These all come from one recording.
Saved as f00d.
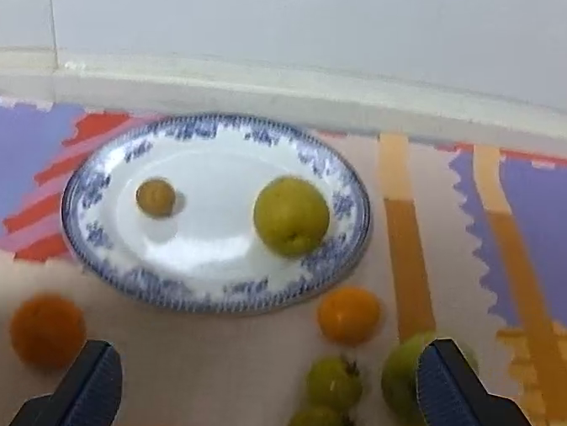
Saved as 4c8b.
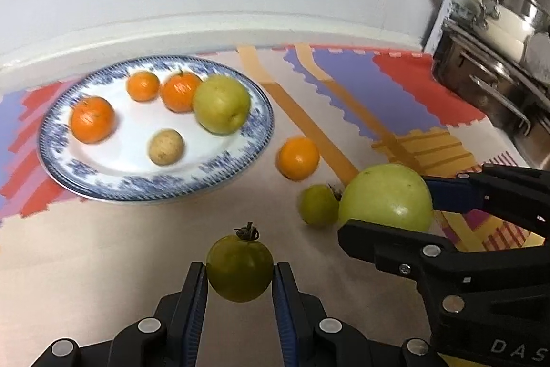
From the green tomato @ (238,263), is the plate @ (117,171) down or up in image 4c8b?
Up
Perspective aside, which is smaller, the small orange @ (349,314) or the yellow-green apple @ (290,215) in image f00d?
The small orange
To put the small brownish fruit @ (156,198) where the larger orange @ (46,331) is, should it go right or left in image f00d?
Left
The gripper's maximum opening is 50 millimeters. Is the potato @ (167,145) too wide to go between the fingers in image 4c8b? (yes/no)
No
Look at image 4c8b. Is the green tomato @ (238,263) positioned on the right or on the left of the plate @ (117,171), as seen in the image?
Right
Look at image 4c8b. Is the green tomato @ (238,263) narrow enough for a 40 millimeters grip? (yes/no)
Yes
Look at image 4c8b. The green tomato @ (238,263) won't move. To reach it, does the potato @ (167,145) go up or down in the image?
Down
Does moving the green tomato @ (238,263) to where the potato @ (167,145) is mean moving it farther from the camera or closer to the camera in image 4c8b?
Farther
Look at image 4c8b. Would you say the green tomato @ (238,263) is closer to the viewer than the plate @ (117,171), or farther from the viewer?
Closer
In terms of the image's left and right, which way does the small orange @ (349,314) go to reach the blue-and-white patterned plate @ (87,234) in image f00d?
Left
